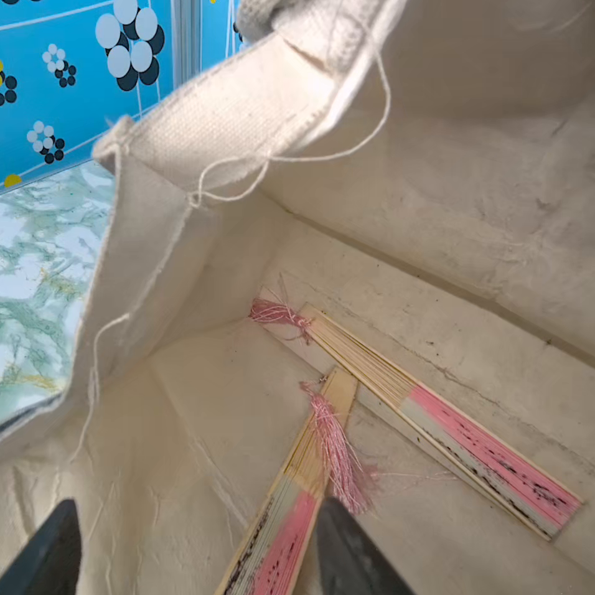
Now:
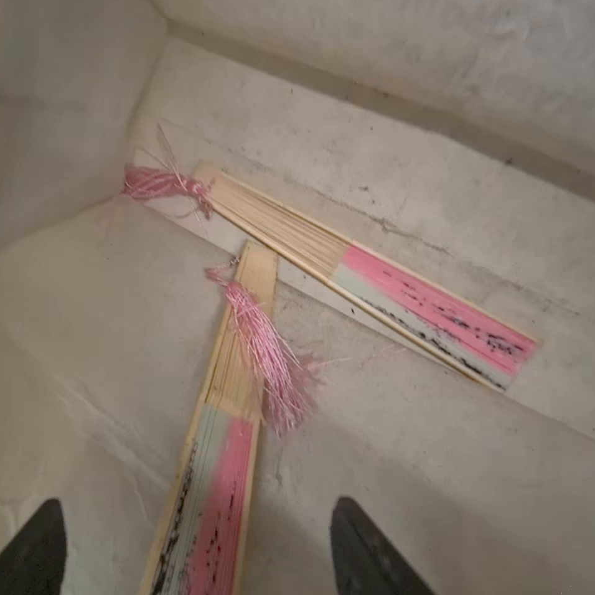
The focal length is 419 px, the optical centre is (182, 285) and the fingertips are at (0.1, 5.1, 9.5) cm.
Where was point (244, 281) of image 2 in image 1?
[327, 395]
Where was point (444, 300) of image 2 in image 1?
[494, 445]
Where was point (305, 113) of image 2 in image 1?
[388, 282]
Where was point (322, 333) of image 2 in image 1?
[387, 450]
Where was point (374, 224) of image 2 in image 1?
[438, 372]
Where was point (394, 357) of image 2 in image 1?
[445, 483]
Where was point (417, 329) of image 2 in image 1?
[470, 465]
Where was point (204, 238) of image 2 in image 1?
[303, 358]
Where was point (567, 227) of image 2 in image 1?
out of view
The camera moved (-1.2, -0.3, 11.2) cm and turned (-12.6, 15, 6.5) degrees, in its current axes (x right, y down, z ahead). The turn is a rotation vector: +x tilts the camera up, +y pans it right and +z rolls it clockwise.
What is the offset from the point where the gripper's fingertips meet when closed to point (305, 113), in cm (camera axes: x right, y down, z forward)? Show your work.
Match in image 1: (388, 282)
Lens distortion: small, but non-square pixels can throw off triangulation
Depth by eye ≈ 23.5 cm
Right of the camera ≈ 6.9 cm
Down from the camera ≈ -9.0 cm
From the fingertips = (right, down, depth) − fingertips = (6.9, -9.0, 23.5) − (0.1, 5.1, 9.5) = (6.8, -14.1, 14.0) cm
Would closing now pinch that exact spot? no
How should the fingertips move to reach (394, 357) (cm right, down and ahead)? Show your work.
Match in image 1: (445, 483)
Lens distortion: small
Without the rotation = (445, 483) rotated by (12.6, -15, -6.5) degrees = (312, 344)
Shift in x = 312 − 394 = -82 px
Pixels from centre = 312 − 182 = 130 px
Depth = (focal length × move right − pixels from centre × move ahead) / shift = (419 × (-1.2) − 130 × 11.2) / (-82) = (-502.8 − 1456) / (-82) = -1958.8 / (-82) = 23.9 cm
Right of the camera ≈ 12.0 cm
Down from the camera ≈ 3.9 cm
From the fingertips = (right, down, depth) − fingertips = (12.0, 3.9, 23.9) − (0.1, 5.1, 9.5) = (11.9, -1.2, 14.4) cm
Would closing now pinch that exact spot? no
